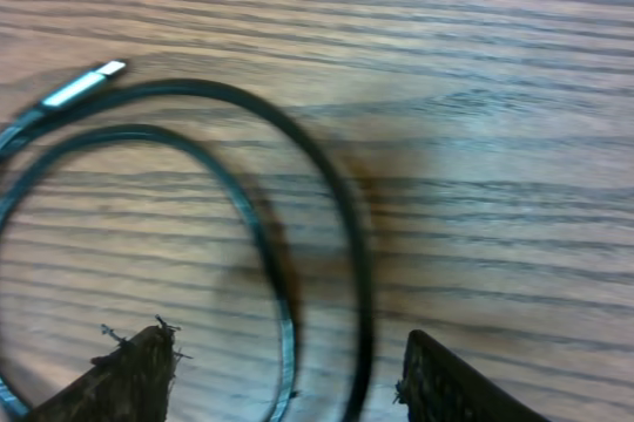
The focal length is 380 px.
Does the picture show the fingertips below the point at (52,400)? No.
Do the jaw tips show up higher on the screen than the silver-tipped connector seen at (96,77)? No.
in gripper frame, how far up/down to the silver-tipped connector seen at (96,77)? You'd move 58 millimetres up.
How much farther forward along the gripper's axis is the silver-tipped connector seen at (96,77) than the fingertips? Something like 68 millimetres.
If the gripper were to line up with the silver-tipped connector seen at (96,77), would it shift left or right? Left, that's it.
